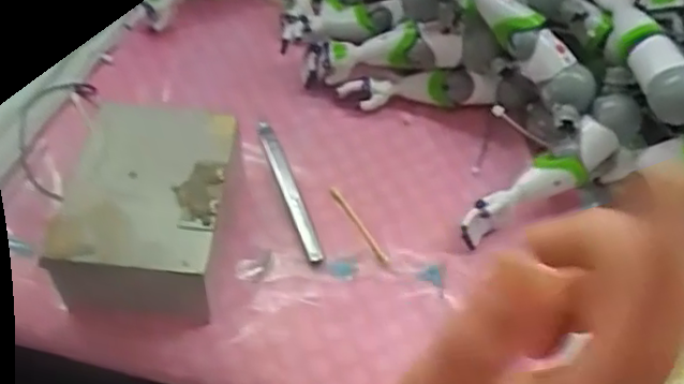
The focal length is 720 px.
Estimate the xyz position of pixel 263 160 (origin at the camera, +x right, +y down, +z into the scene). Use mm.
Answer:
(-56, -23, 518)

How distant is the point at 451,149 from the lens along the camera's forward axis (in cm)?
54.1

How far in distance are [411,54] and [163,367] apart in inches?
10.87

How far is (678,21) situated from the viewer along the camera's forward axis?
1.666ft

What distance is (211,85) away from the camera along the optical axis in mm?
575

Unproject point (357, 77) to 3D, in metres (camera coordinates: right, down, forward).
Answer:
(0.012, -0.085, 0.541)

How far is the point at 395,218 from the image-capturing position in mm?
491

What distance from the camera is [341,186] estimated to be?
50.7 centimetres

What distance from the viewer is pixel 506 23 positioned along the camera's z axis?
48.3 centimetres

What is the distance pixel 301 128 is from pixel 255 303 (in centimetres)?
14.4

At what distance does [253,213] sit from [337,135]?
87 millimetres

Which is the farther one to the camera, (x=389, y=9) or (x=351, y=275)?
(x=389, y=9)

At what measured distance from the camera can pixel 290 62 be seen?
0.564 metres

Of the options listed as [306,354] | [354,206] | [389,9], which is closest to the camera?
[306,354]

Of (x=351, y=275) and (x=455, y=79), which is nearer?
(x=351, y=275)

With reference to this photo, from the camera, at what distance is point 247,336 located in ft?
1.430

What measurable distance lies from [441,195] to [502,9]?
0.135 meters

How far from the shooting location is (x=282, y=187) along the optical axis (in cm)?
49.8

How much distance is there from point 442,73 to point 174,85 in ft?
0.695

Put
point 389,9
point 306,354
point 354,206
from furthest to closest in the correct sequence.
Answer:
point 389,9, point 354,206, point 306,354

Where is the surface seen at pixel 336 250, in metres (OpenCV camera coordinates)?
(-0.004, 0.038, 0.470)

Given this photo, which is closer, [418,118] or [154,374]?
[154,374]

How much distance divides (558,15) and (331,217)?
0.707 ft
